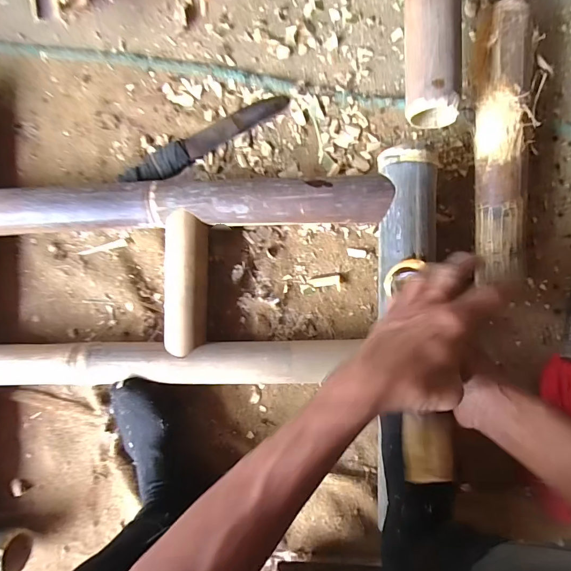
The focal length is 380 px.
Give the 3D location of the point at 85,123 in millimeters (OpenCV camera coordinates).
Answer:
(-289, -235, 577)

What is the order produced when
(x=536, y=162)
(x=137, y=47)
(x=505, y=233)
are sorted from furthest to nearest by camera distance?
(x=137, y=47) → (x=536, y=162) → (x=505, y=233)

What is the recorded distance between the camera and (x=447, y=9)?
0.427 metres

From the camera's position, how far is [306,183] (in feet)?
1.602

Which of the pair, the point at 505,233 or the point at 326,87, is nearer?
the point at 505,233

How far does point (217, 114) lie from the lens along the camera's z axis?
554 mm

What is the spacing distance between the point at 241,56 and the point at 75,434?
0.601m

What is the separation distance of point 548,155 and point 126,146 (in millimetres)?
594

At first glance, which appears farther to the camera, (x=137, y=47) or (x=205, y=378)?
(x=137, y=47)

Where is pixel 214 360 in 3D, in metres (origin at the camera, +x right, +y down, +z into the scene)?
(-0.090, 0.097, 0.489)

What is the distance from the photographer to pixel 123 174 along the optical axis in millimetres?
546

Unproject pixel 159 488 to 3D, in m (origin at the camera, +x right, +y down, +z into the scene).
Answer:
(-0.157, 0.254, 0.476)

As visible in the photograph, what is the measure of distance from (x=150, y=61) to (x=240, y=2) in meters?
0.152

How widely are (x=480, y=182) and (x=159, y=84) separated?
465mm

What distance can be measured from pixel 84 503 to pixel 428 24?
0.772 meters

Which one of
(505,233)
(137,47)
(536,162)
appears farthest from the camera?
(137,47)

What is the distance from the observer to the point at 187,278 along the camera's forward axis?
0.502 metres

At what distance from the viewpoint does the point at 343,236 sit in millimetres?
539

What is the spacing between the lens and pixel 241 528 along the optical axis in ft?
0.799

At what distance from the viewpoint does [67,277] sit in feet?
1.858

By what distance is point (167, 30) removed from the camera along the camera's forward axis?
563 mm

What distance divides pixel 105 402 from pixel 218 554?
14.95 inches

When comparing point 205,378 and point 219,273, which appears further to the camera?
point 219,273
